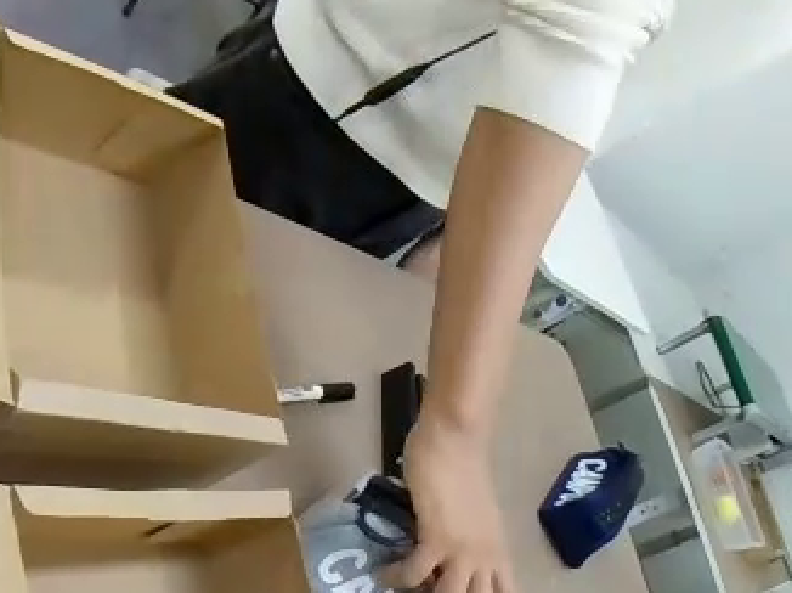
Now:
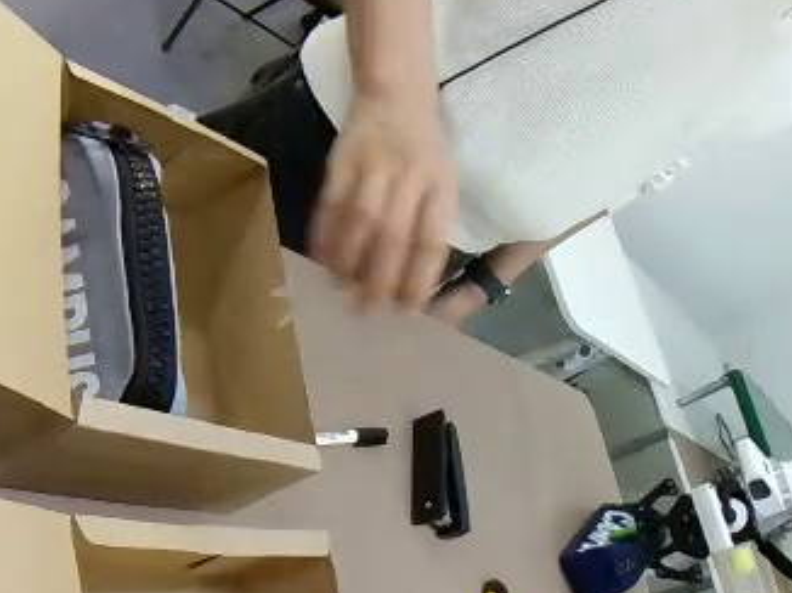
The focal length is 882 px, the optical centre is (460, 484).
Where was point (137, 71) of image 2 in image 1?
[93, 39]
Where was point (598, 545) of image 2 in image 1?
[577, 495]
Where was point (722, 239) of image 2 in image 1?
[698, 186]
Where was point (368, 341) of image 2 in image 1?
[332, 295]
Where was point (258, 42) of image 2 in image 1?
[221, 3]
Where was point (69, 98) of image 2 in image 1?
[6, 68]
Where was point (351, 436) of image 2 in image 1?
[315, 392]
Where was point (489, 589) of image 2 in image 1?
hidden
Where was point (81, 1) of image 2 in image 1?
out of view
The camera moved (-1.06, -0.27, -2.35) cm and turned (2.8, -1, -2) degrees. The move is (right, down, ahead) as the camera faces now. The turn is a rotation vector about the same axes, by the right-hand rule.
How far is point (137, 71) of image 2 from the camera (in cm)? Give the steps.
Same point in image 1: (93, 39)
Lens distortion: too large to triangulate
Estimated depth ≈ 167.3 cm
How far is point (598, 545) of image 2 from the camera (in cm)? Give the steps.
Same point in image 1: (577, 495)
Lens distortion: small
With the camera's turn undone = (577, 495) rotated by (-2.8, 1, 2) degrees = (592, 543)
Disparity in x = 592 - 598 = -6 px, too small to triangulate
Estimated depth ≈ 100.8 cm
